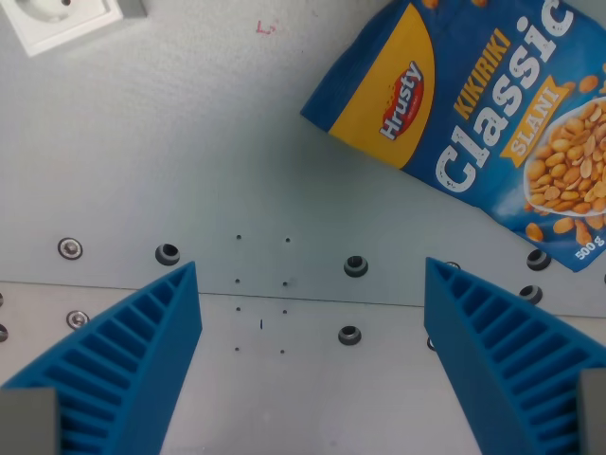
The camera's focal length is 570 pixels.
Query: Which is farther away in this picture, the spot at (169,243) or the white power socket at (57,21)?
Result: spot at (169,243)
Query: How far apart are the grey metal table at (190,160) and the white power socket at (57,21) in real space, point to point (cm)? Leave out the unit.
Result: 9.7
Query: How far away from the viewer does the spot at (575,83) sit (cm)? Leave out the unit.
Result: 29.4
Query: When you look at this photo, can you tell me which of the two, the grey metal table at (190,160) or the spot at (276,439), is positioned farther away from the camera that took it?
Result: spot at (276,439)
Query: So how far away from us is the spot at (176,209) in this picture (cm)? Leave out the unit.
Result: 34.3
